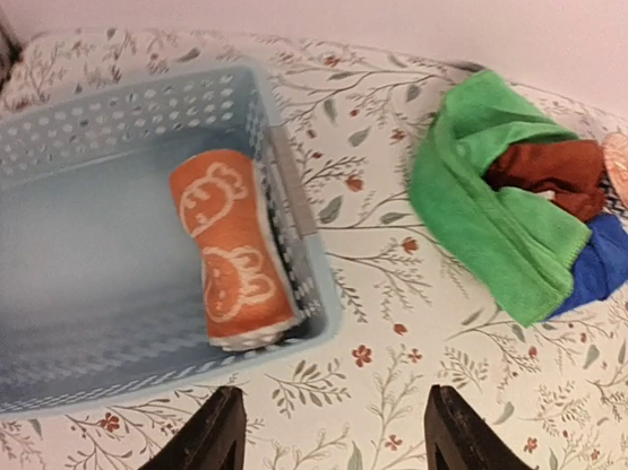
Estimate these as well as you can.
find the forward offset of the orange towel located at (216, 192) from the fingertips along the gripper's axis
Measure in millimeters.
approximately 170 mm
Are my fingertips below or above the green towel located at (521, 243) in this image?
below
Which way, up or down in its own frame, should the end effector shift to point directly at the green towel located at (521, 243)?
down
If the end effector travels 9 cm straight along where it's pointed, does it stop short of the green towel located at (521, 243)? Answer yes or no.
yes
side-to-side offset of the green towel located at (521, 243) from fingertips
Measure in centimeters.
14.4 cm to the right
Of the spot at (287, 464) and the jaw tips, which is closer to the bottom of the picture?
the spot at (287, 464)
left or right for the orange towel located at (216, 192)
left
